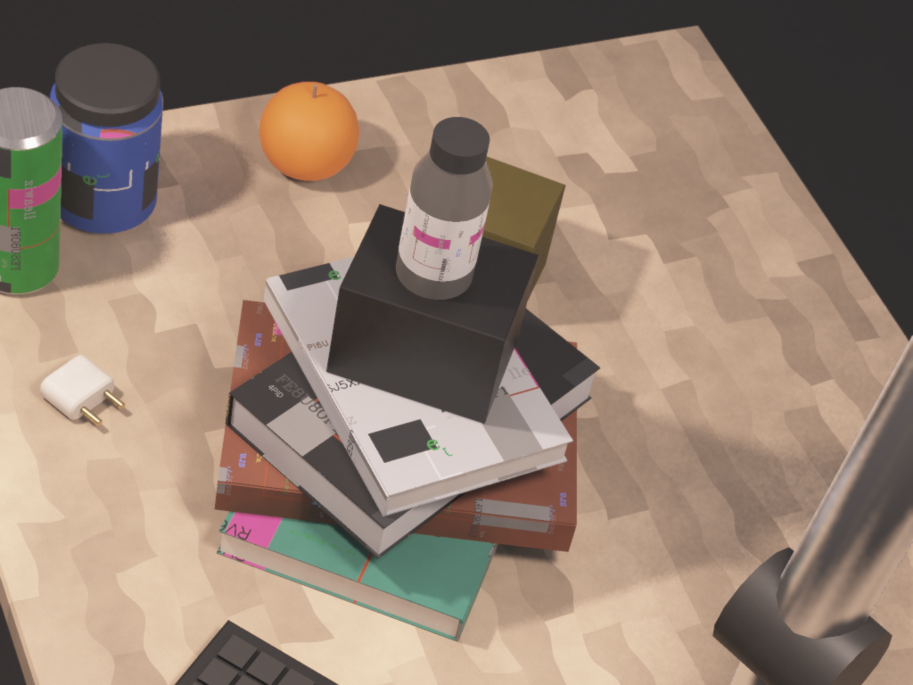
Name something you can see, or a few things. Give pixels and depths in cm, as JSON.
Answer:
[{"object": "bottle", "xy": [446, 211], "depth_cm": 118.0}, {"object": "plug", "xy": [79, 389], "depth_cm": 134.8}]

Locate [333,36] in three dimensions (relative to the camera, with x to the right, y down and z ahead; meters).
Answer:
(-0.152, -0.379, 2.776)

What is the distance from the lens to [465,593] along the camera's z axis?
1.283m

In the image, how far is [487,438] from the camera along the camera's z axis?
49.80 inches

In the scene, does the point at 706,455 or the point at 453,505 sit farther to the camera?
the point at 706,455

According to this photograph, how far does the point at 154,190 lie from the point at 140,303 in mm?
81

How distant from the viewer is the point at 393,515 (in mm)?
1244

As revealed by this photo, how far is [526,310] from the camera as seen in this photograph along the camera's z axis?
136.1cm

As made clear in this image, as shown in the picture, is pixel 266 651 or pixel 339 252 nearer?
pixel 266 651

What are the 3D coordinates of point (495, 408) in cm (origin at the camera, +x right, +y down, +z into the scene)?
(2.2, 3.8, 128.0)

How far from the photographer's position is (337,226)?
149.3 cm

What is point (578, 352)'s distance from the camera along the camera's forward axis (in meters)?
1.344

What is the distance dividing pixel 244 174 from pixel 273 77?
3.992 ft

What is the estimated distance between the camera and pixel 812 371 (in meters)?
1.469

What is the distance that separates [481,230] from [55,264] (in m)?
0.336

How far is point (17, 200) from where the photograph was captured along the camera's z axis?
134.6 centimetres

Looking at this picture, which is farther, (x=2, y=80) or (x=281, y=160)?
(x=2, y=80)

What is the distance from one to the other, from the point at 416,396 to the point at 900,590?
0.327 metres
